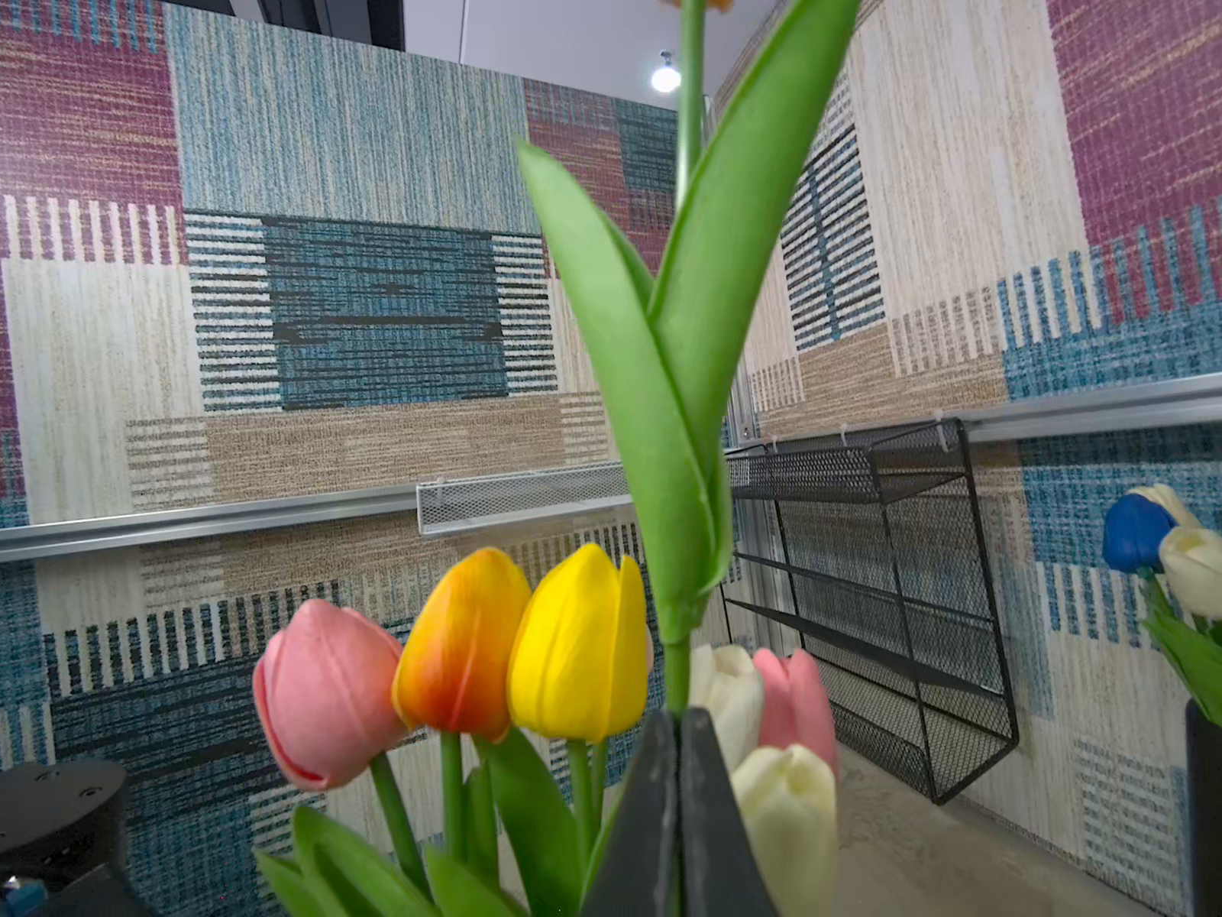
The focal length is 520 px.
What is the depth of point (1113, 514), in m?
0.300
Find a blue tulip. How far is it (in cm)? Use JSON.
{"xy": [1139, 520], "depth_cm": 28.9}
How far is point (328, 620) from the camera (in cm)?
14.0
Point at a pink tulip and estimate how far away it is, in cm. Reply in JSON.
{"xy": [330, 660], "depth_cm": 13.3}
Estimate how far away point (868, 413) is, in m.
0.641
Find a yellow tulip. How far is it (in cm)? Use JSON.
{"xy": [580, 654], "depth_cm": 12.2}
